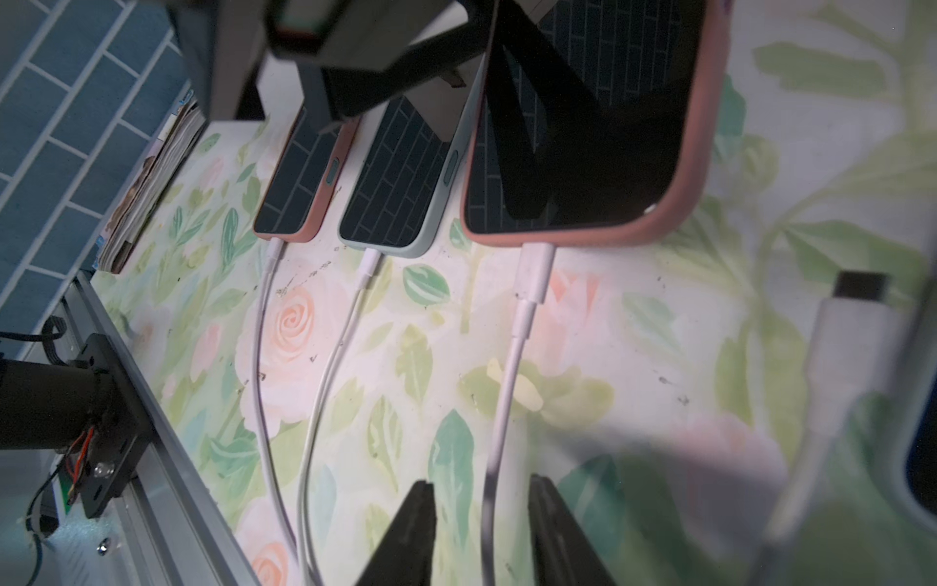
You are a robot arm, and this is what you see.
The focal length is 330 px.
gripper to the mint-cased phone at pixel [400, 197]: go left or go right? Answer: left
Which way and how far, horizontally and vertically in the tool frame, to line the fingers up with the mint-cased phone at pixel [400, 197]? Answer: left: 0.044m, up: 0.053m
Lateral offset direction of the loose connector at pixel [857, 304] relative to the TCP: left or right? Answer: right
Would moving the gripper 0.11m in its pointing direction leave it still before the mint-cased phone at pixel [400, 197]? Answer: yes
